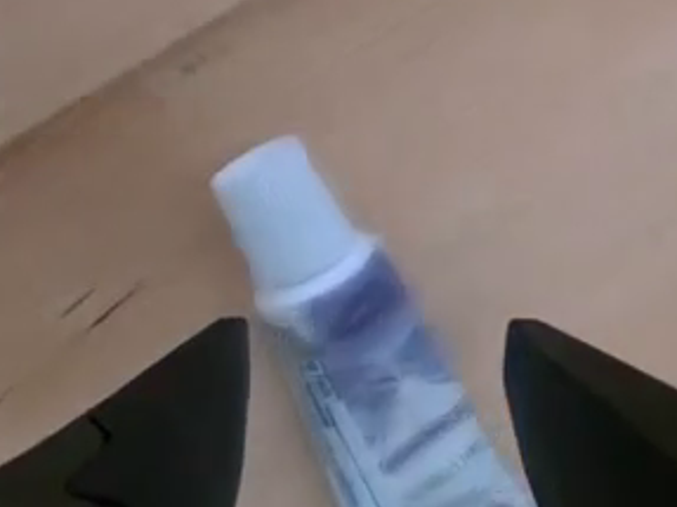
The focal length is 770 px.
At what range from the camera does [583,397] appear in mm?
83

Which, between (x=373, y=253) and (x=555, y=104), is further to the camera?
(x=555, y=104)

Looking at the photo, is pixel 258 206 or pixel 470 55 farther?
pixel 470 55

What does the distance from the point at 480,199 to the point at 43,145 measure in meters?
0.08

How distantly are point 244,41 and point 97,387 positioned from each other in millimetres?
62

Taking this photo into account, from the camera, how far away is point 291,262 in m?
0.12

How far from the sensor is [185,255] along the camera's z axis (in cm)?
12.8

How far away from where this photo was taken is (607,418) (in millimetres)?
78

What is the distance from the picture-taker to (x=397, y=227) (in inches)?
5.47

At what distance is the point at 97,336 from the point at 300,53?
0.06m

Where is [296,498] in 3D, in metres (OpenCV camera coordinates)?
(-0.008, 0.045, 0.141)

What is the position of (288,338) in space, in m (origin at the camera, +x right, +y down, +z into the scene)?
(-0.008, 0.013, 0.122)

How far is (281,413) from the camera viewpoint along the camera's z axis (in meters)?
0.14

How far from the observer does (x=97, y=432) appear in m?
0.07

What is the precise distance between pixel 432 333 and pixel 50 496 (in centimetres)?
9.3

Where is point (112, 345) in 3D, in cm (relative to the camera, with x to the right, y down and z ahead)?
(-3.8, 1.5, 12.6)

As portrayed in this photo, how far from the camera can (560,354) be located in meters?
0.09

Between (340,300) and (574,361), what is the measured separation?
0.131 feet

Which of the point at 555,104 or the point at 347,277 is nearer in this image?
the point at 347,277

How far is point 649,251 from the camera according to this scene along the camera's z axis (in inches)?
6.19

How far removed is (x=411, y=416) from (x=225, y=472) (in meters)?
0.05
